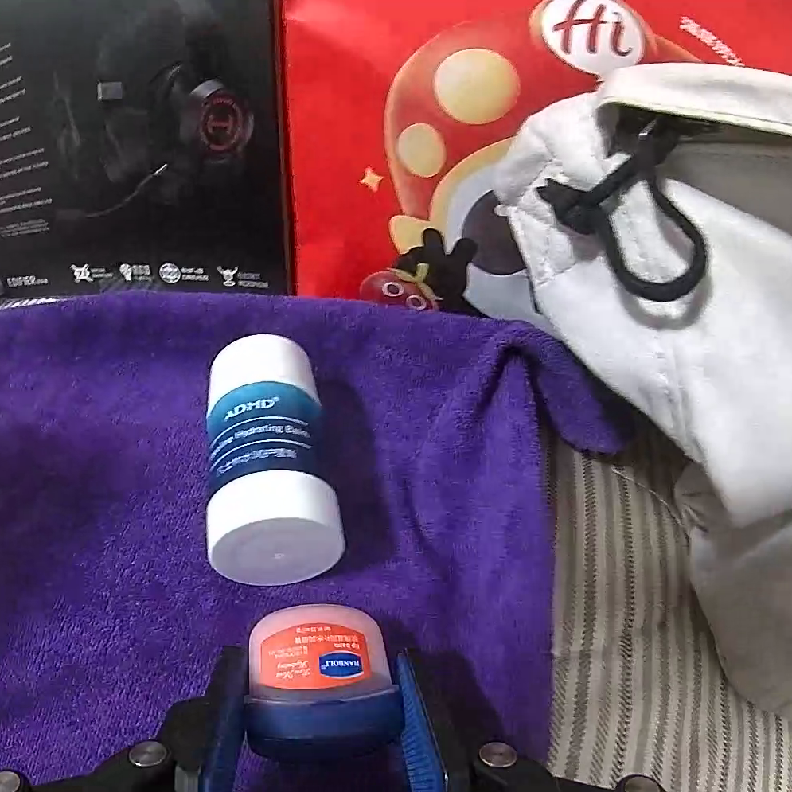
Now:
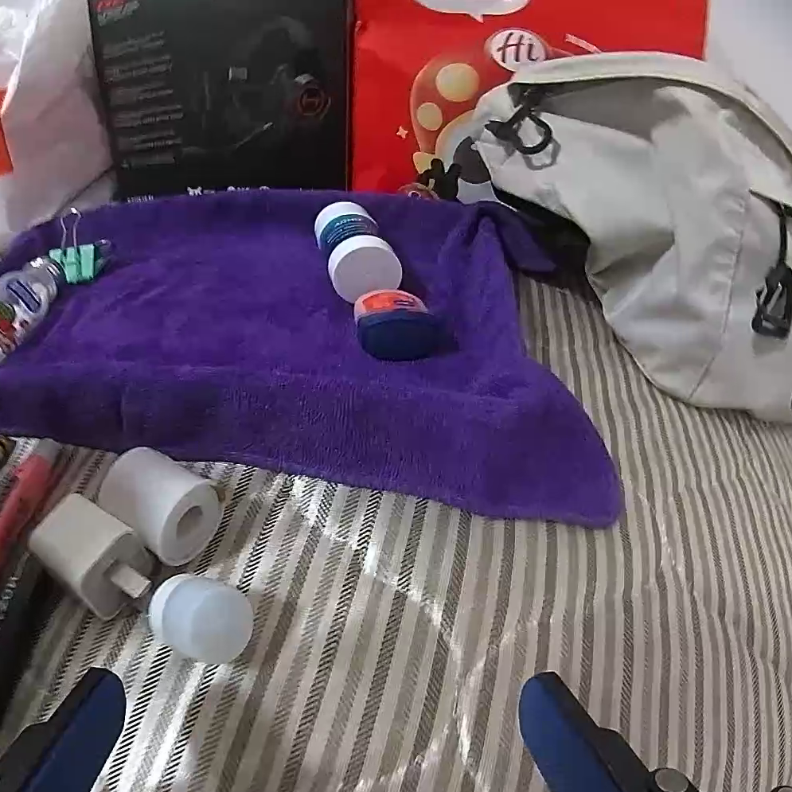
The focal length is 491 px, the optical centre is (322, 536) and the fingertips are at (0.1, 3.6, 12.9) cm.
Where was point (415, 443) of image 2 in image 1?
out of view
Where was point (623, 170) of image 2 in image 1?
out of view
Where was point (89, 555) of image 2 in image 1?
out of view
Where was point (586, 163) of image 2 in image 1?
[747, 326]
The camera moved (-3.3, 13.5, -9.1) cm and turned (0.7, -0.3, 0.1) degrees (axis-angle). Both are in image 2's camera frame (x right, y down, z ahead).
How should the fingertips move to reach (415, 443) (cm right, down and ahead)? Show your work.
Match in image 1: out of view, so can't triangulate
Estimated depth ~ 15.3 cm
Right of the camera = (x - centre x) * depth / focal length = (415 - 322) * 15.3 / 491 = 2.9 cm
Down from the camera = (y - centre y) * depth / focal length = (443 - 536) * 15.3 / 491 = -2.9 cm
From the fingertips = (right, down, depth) - fingertips = (2.9, -2.9, 15.3) - (0.1, 3.6, 12.9) = (2.8, -6.5, 2.4) cm
Between the fingers? no
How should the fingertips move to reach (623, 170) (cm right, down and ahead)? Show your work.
Match in image 1: out of view, so can't triangulate
Estimated depth ~ 15.0 cm
Right of the camera ~ 14.3 cm
Down from the camera ~ -17.4 cm
From the fingertips = (right, down, depth) - fingertips = (14.3, -17.4, 15.0) - (0.1, 3.6, 12.9) = (14.2, -21.0, 2.1) cm
Between the fingers? no
